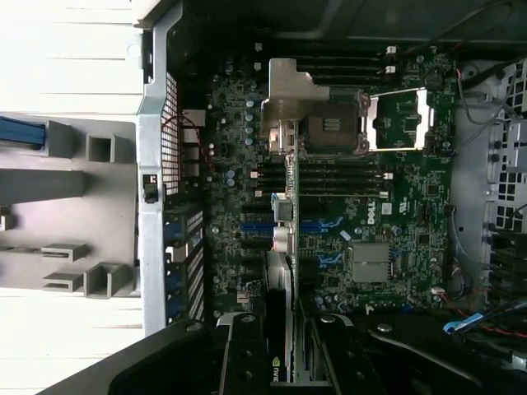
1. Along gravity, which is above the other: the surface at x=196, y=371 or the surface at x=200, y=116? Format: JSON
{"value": "surface at x=196, y=371"}
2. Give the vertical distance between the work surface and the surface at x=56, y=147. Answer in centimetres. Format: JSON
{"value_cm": 3.2}
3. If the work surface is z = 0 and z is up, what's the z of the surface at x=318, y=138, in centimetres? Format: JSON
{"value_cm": 0.0}
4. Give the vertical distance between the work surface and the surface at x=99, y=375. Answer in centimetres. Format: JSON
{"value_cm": 30.4}
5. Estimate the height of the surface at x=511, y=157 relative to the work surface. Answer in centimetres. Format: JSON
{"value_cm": 6.3}
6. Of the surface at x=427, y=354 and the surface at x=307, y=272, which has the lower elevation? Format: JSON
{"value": "surface at x=307, y=272"}
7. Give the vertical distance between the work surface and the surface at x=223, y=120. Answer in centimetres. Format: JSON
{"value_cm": 1.9}
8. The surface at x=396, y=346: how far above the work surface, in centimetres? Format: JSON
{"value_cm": 28.3}
